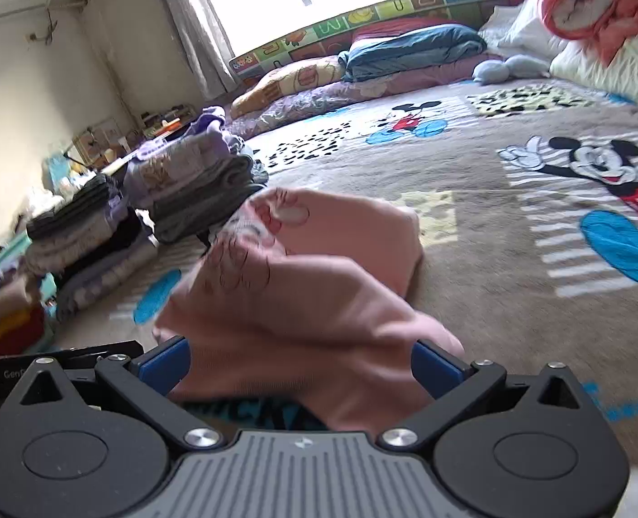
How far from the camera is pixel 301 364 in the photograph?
24.0 cm

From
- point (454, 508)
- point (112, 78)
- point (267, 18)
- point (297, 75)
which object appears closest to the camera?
point (454, 508)

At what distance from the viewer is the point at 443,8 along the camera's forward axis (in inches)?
48.76

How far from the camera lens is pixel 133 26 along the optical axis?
5.244ft

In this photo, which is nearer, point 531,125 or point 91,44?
point 531,125

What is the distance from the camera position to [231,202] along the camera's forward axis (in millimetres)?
639

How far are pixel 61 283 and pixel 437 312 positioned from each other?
68.0 centimetres

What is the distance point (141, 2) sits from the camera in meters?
1.47

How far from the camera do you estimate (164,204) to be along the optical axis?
62.4 cm

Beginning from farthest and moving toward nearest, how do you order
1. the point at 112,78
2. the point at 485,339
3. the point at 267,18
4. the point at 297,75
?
the point at 112,78
the point at 267,18
the point at 297,75
the point at 485,339

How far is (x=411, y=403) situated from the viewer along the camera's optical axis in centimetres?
18.8

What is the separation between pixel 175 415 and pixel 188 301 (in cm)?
24.2

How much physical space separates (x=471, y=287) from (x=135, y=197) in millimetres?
577

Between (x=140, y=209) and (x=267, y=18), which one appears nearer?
(x=140, y=209)

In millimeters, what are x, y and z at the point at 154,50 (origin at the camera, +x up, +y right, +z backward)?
(1368, -1050, -1706)

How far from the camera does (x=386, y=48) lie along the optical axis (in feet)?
3.63

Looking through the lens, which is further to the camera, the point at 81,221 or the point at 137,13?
the point at 137,13

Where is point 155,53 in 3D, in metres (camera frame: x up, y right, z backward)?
(1.353, -1.044, -1.715)

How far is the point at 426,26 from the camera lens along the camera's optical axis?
1.23m

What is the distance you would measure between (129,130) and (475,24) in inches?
92.00

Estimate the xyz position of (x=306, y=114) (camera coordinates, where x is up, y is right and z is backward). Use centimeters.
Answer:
(58.6, -4.6, -128.0)

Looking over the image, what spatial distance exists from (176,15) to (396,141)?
170.0 cm

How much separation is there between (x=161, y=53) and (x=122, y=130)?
2.137ft
